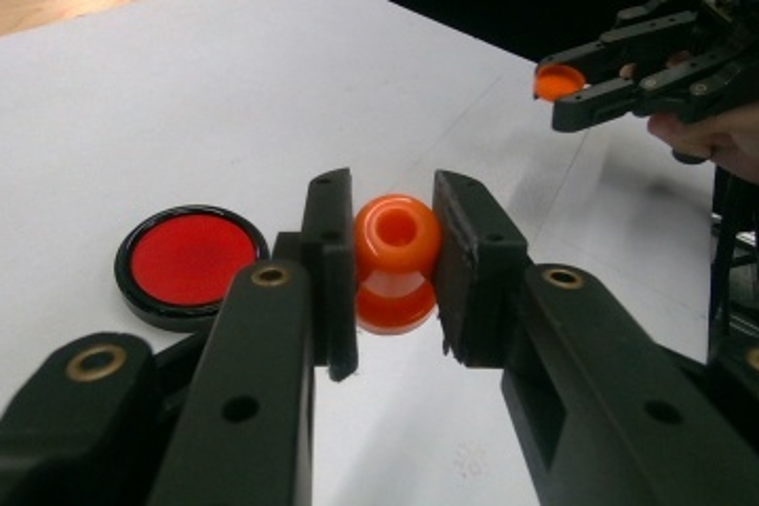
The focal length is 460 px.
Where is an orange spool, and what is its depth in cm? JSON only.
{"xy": [395, 224], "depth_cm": 10.4}
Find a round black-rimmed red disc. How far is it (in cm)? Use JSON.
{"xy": [184, 251], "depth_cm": 21.4}
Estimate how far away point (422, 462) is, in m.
0.182
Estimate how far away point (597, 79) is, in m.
0.274
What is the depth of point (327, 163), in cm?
29.7
